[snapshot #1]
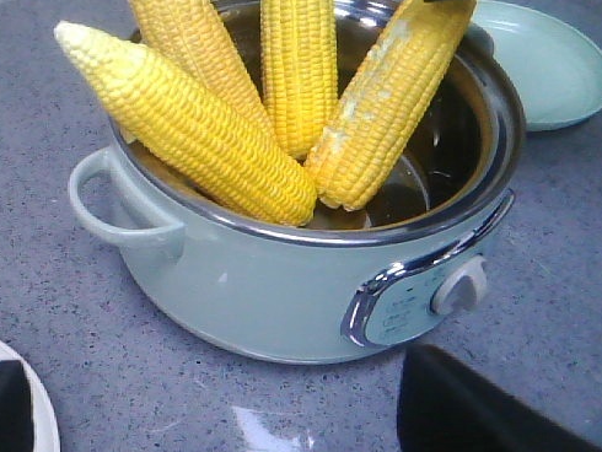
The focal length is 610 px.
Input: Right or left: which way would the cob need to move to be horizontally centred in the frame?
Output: Right
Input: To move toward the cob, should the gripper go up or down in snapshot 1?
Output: Up
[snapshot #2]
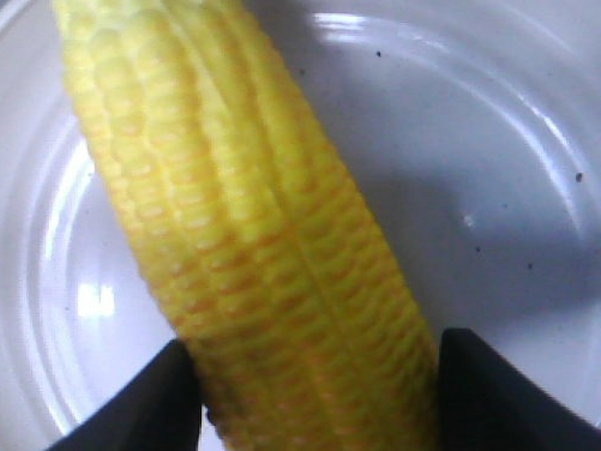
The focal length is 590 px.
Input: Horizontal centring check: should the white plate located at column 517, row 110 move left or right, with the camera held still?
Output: Left
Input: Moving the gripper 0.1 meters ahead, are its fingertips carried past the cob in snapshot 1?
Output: Nope
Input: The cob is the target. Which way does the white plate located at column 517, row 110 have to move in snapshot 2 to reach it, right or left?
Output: Left
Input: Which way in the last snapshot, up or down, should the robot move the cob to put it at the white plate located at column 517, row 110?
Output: Up
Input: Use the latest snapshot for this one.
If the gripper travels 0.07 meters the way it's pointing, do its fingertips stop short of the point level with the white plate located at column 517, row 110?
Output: Nope
